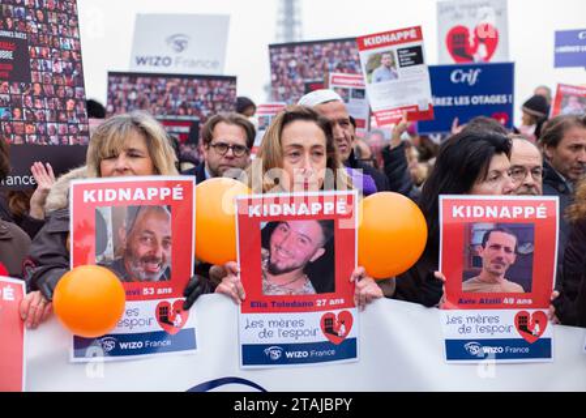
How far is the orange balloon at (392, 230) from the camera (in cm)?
385.5
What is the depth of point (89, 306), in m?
3.428
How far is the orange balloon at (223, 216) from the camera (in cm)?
379.9
